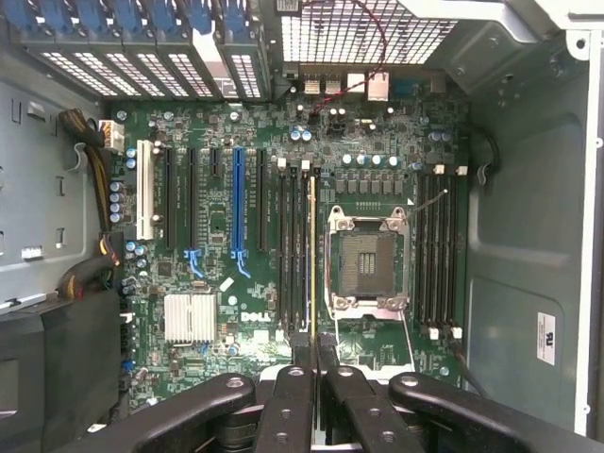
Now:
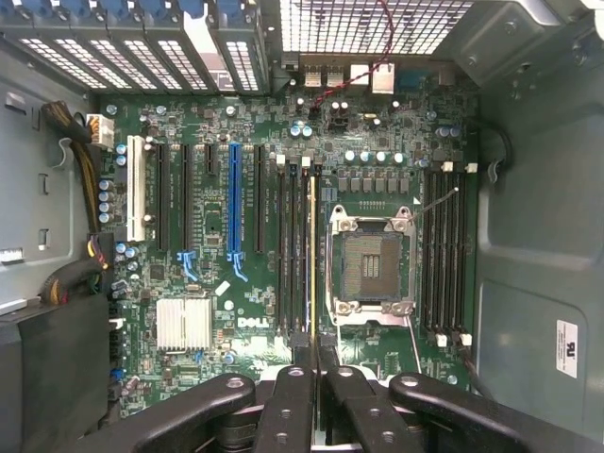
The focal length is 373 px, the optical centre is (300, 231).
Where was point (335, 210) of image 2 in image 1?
[333, 211]
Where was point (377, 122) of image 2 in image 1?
[372, 127]
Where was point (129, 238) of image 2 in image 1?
[139, 237]
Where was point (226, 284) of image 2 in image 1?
[230, 280]
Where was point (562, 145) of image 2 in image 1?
[543, 151]
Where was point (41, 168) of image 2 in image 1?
[57, 171]
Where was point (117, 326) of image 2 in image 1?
[127, 320]
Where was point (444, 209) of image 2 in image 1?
[436, 209]
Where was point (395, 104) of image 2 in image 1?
[390, 110]
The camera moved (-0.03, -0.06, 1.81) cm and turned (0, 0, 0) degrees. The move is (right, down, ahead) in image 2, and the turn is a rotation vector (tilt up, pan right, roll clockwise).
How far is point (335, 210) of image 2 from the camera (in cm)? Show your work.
In image 1: (333, 211)
Lens distortion: small
With the camera's turn undone = (333, 211) rotated by (0, 0, 0) degrees = (333, 211)
Disparity in x = 333 - 335 = -2 px, too small to triangulate
Depth: about 31.7 cm
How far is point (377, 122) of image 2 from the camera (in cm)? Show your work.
In image 1: (372, 127)
Lens distortion: small
With the camera's turn undone = (372, 127) rotated by (0, 0, 0) degrees = (372, 127)
Disparity in x = 372 - 377 = -5 px, too small to triangulate
Depth: about 31.0 cm
